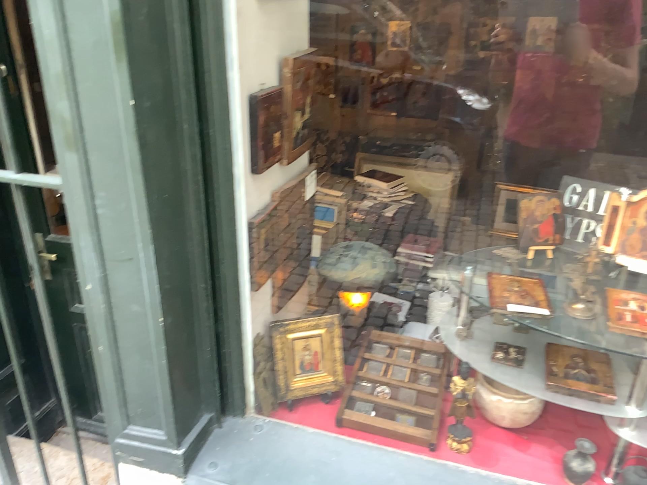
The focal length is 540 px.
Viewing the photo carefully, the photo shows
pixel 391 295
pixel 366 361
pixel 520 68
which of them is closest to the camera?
pixel 520 68

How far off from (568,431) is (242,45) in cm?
124

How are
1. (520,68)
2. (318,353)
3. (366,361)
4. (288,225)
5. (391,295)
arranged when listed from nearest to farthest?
(520,68) → (391,295) → (288,225) → (318,353) → (366,361)

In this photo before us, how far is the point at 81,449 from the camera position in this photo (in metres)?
1.52

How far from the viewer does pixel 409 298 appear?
46.4 inches

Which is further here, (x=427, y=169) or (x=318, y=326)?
(x=318, y=326)

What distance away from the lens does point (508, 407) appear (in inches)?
54.2

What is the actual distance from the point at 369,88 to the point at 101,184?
0.54 m

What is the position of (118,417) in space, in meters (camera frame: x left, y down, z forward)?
(0.47, 0.41, 1.26)

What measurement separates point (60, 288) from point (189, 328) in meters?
1.15

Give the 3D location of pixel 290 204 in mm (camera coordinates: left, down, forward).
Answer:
(69, -97, 1364)

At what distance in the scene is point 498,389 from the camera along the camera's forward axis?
1.40 meters

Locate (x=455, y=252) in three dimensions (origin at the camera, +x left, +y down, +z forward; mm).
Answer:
(-279, 20, 1095)

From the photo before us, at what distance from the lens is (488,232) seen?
1046 mm

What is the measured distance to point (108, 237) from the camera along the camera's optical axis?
1.08 meters

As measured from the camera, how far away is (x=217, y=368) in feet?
4.44

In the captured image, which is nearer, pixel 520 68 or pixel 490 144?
pixel 520 68

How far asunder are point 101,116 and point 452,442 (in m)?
1.10

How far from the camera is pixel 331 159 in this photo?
110 centimetres

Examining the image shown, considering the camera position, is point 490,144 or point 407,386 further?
point 407,386

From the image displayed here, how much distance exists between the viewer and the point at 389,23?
0.96 meters

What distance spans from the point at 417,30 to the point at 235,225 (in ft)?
1.82

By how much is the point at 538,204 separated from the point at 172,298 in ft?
2.50
